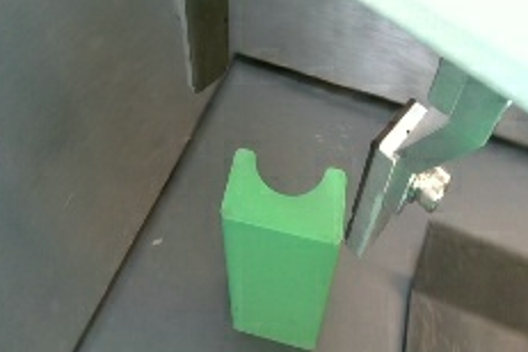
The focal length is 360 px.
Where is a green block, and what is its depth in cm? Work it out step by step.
Position in the image: (282, 252)
Endpoints: (224, 238), (336, 262)
Span in the image = √((336 - 224)² + (262 - 238)²) = 115 px
Real span ≈ 5.7 cm
Distance from the camera = focal length · real span / span in the image = 360 · 5.7 / 115 = 17.8 cm
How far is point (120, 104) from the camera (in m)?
0.282
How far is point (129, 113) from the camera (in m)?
0.286
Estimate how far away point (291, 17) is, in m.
0.363
